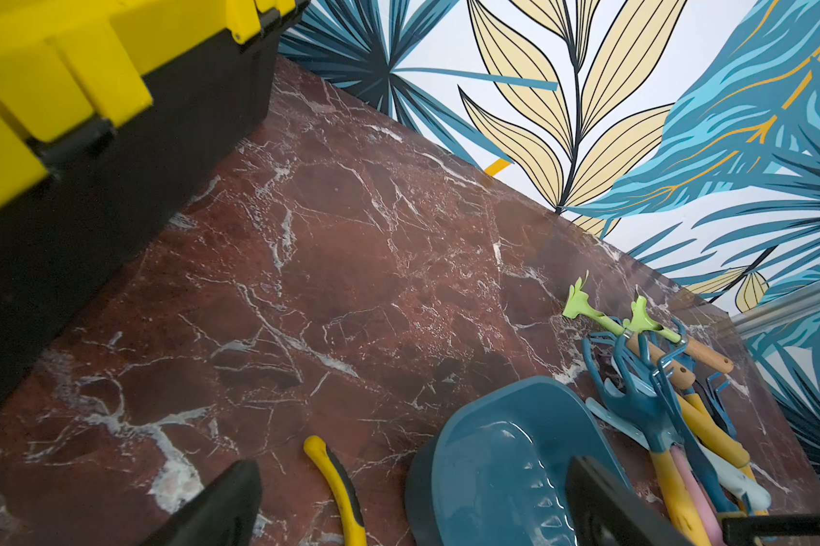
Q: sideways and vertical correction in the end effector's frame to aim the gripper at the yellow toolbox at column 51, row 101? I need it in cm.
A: left: 11.8, up: 9.1
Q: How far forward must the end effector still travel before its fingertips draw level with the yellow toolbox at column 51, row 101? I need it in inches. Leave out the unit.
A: 2.3
